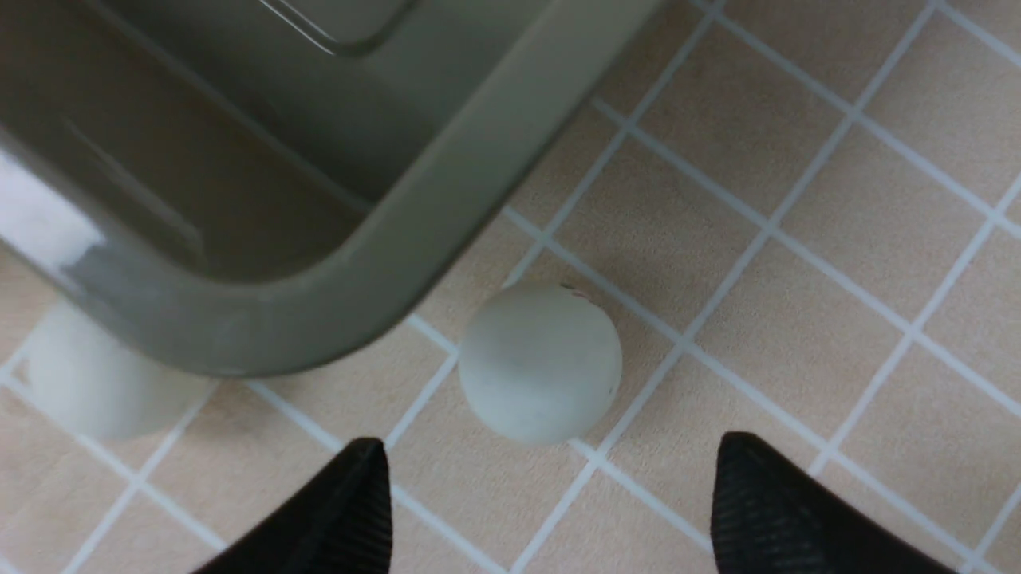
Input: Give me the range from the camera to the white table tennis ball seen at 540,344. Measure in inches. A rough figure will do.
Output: 7in.
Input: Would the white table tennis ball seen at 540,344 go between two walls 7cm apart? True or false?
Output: True.
